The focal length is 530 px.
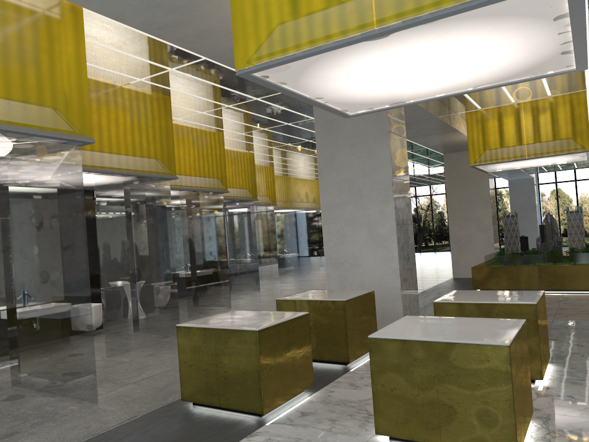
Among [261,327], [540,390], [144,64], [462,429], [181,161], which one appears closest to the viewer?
[462,429]

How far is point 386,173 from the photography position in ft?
40.0

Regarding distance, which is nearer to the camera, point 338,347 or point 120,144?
point 338,347

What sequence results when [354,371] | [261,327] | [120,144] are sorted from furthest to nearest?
[120,144]
[354,371]
[261,327]

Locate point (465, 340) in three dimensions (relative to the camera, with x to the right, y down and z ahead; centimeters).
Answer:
(161, 117, 574)

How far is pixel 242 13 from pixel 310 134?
555 inches

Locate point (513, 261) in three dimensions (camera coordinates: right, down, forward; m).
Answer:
(6.81, 1.35, 19.37)

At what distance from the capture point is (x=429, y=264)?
34.9 m

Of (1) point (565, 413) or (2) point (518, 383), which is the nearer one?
(2) point (518, 383)

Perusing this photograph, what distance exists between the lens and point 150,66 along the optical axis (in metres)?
10.5

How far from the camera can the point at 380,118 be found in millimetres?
12242

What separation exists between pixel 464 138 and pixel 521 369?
53.0 ft

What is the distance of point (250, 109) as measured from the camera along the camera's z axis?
15129 mm

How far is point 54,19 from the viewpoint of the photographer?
22.8ft

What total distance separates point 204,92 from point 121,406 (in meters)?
8.14

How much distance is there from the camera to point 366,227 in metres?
12.4

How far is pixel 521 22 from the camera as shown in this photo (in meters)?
5.73

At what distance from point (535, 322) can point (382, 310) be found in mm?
4276

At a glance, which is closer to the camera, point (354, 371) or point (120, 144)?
point (354, 371)

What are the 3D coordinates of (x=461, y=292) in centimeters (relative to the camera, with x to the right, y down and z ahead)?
(266, 120, 970)

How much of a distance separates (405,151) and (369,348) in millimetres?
7999

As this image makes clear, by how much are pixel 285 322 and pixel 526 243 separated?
56.8ft

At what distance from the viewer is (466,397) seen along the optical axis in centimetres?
566
